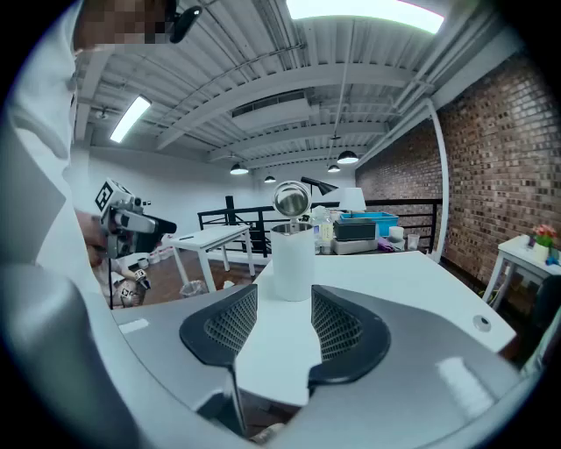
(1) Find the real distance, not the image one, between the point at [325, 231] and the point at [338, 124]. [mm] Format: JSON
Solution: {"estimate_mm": 3653}
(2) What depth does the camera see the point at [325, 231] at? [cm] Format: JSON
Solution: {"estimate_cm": 66.8}
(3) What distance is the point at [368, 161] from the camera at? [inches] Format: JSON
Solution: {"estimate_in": 167.6}
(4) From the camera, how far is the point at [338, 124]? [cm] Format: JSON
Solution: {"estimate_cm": 284.9}
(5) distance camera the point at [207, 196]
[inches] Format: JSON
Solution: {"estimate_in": 166.2}
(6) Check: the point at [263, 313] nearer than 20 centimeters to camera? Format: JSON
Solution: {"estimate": false}
